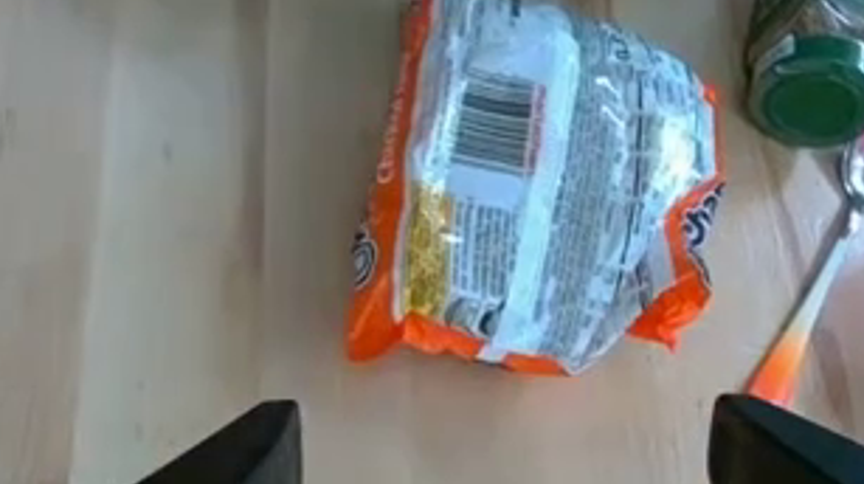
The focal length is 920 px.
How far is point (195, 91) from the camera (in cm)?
27.8
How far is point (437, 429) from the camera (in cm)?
25.9
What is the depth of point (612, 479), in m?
0.270
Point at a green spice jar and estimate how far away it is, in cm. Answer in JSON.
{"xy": [828, 15], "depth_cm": 32.2}
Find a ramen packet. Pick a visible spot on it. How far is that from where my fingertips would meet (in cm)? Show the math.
Where the fingertips would meet: pixel (530, 447), depth ~ 10.9 cm
Ramen packet: pixel (547, 187), depth ~ 26.0 cm
Forward = object depth - fingertip depth = 26.0 - 10.9 = 15.1 cm
Right of the fingertips ~ 2.0 cm
Down from the fingertips ~ -4.8 cm
Straight-line distance = sqrt(forward**2 + right**2 + down**2) = sqrt(15.1**2 + 2.0**2 + (-4.8)**2) = 16.0 cm
